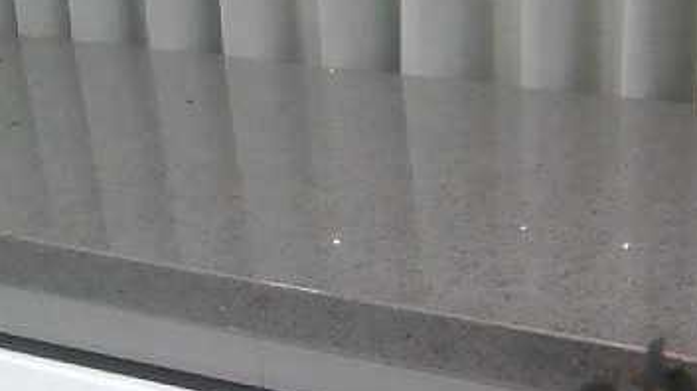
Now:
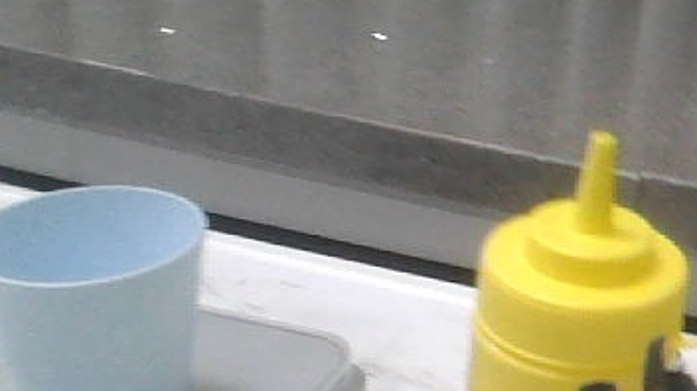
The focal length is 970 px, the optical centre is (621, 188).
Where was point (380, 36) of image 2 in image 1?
[524, 227]
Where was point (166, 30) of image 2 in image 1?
[334, 241]
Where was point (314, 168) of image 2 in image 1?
[473, 374]
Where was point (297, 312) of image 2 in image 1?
out of view
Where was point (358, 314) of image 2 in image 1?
out of view
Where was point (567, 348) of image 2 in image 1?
out of view
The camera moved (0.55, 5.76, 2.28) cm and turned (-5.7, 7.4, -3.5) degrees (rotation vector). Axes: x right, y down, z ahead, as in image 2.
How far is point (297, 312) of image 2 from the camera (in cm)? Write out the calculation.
Same point in image 1: out of view, so can't triangulate
Depth by eye ≈ 53.0 cm
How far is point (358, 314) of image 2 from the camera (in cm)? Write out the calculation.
Same point in image 1: out of view, so can't triangulate
Depth by eye ≈ 53.5 cm
